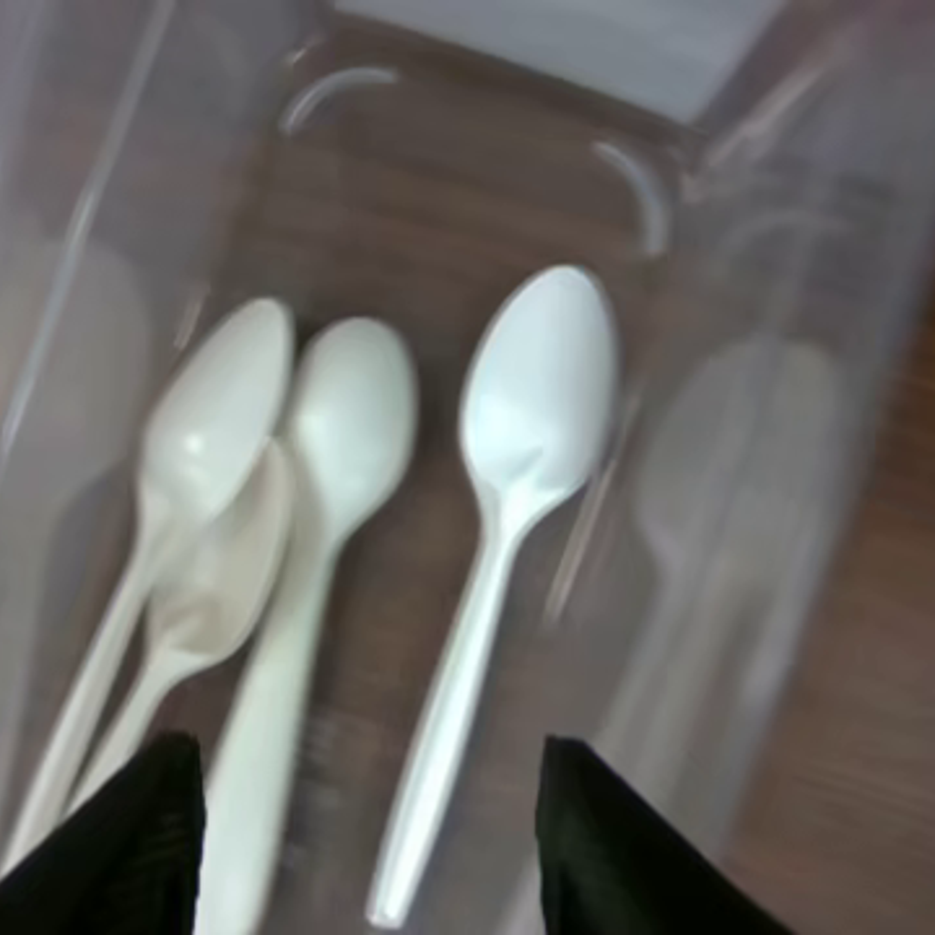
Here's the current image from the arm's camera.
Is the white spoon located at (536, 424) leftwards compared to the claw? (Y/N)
N
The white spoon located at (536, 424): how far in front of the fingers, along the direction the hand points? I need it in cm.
Around 11.4 cm to go.
